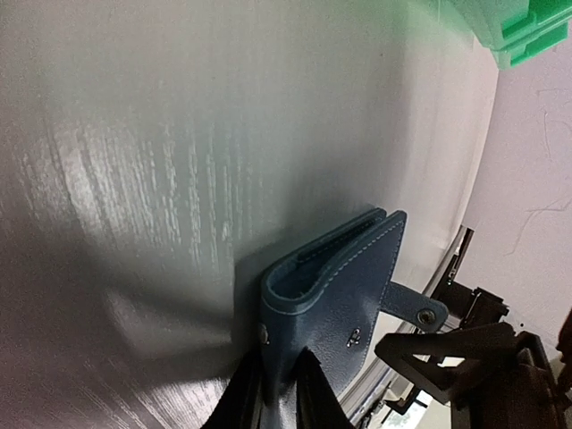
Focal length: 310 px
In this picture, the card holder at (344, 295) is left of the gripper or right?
right
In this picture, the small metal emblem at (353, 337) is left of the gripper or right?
right
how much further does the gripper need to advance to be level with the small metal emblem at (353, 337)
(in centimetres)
around 2 centimetres
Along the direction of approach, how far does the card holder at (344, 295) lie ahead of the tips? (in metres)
around 0.01 metres
